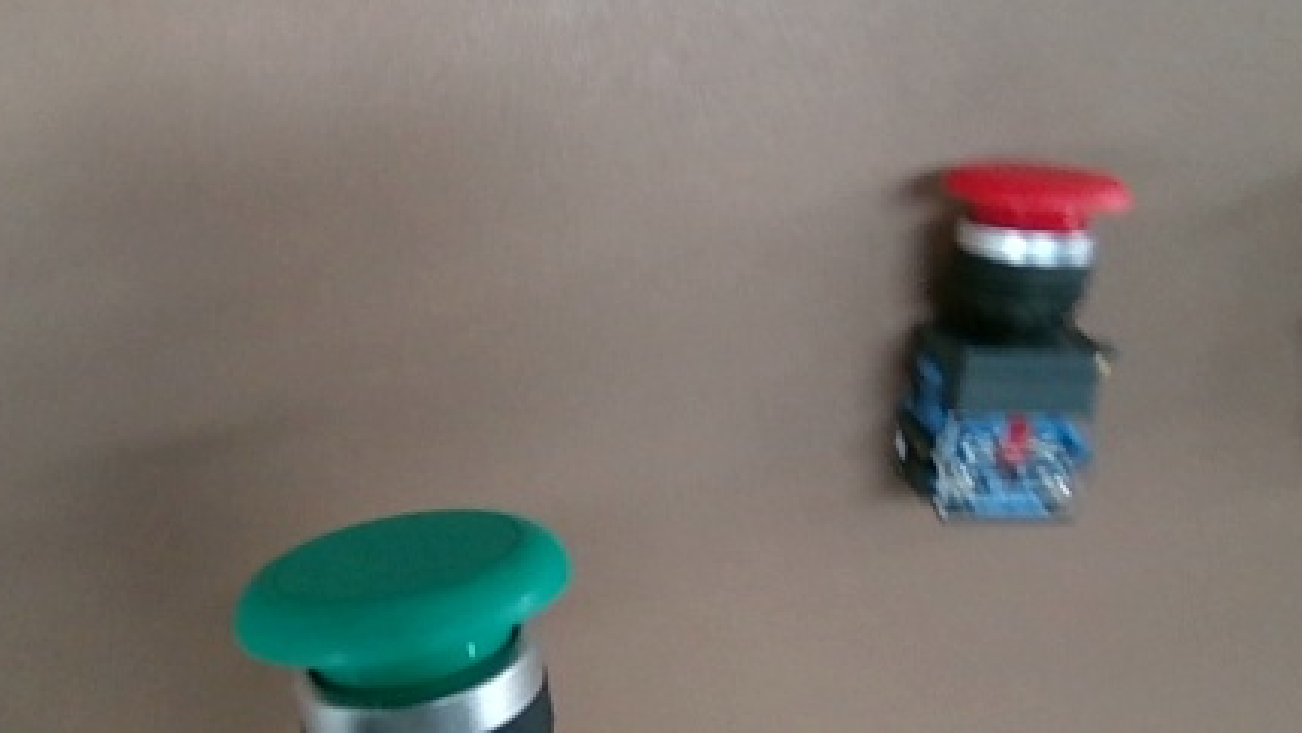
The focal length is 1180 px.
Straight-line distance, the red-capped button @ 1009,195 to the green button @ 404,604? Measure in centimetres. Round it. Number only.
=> 17
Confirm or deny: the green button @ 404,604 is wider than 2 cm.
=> yes
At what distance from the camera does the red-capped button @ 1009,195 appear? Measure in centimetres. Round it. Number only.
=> 24
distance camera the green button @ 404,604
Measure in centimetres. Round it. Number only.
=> 13
